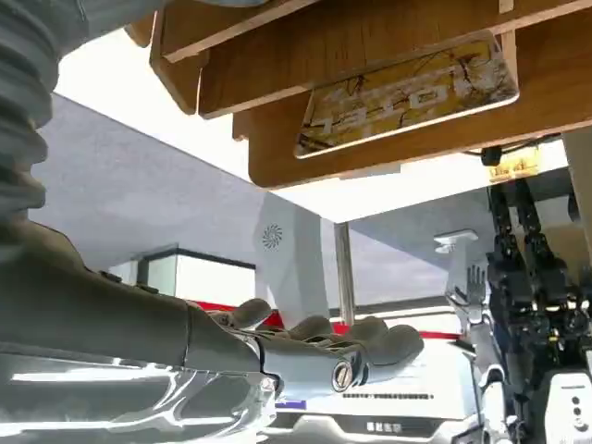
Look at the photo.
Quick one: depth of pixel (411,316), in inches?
280.1 inches
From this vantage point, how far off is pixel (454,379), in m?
7.010 meters
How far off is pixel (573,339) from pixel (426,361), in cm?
603.5 centimeters
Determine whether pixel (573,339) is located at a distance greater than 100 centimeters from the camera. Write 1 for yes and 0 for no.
1
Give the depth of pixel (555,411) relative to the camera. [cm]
160.7 centimeters
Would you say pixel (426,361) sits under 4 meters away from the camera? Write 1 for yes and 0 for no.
0
